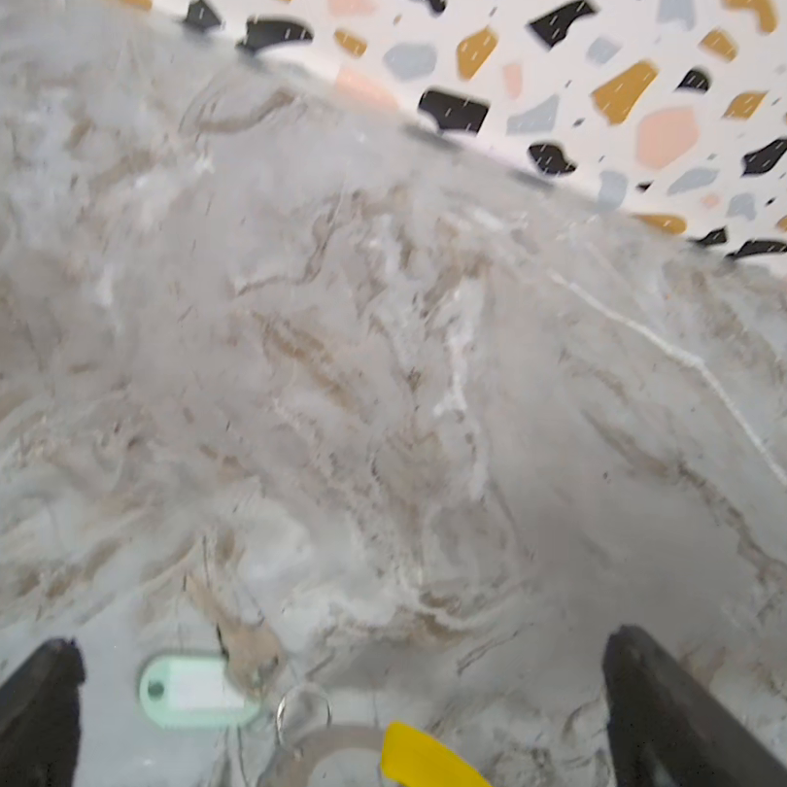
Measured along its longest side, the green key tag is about 39 mm.
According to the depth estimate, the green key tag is 253 mm from the camera.
